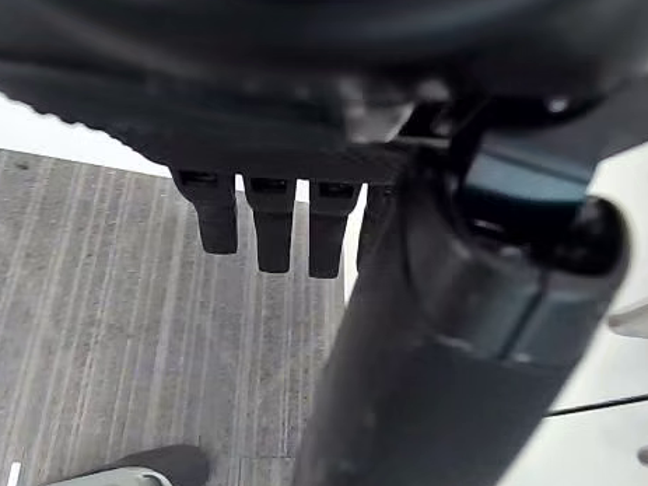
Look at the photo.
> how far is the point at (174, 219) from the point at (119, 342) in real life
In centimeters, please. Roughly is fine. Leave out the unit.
22
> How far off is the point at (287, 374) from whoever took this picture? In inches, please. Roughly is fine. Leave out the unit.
26
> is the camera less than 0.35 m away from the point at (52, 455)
No.
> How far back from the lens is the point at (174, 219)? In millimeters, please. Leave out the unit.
720
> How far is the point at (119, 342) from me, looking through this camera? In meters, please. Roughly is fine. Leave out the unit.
0.60
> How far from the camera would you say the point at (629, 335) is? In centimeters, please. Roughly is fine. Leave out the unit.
20
